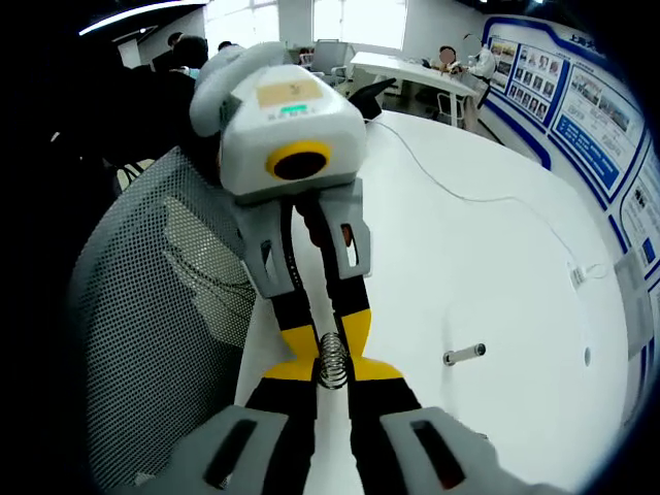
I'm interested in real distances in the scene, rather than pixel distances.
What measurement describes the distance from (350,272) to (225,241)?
15.6cm

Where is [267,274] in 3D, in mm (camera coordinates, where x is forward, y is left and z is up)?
(129, 41, -12)

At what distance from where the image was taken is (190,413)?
0.143 m

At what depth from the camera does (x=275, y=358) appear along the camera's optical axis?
0.193m

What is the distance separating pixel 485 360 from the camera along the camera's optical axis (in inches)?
7.38

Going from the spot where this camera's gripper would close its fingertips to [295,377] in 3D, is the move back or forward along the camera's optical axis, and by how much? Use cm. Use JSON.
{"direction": "back", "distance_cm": 4.5}

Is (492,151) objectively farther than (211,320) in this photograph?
Yes

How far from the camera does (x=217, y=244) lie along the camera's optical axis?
0.208 metres

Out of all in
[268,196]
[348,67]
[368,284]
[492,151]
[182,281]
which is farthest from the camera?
[348,67]

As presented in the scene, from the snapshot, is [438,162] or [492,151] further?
[492,151]

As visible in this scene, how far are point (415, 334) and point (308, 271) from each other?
0.137 m

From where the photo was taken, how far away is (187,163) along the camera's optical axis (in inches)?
6.34

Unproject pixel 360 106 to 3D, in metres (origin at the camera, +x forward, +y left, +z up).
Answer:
(0.443, -0.065, 0.364)

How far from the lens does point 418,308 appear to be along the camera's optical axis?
0.225 metres

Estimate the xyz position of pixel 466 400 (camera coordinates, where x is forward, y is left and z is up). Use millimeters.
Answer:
(164, -144, -159)

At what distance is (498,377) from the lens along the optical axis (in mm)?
173

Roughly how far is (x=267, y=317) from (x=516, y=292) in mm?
339

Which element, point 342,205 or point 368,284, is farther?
point 368,284

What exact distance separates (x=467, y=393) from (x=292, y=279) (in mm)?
223

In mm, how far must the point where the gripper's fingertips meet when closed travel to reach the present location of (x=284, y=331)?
38

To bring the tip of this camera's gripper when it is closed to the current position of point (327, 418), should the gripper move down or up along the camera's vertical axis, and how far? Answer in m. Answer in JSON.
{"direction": "down", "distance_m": 0.092}

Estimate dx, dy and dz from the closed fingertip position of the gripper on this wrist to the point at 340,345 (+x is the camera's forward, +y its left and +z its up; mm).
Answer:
(9, 0, 2)

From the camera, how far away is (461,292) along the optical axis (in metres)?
0.236

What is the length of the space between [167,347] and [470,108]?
2.698 meters

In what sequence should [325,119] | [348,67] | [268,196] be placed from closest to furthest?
[325,119]
[268,196]
[348,67]

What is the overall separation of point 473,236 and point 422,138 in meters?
0.304

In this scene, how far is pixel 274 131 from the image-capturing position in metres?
0.069
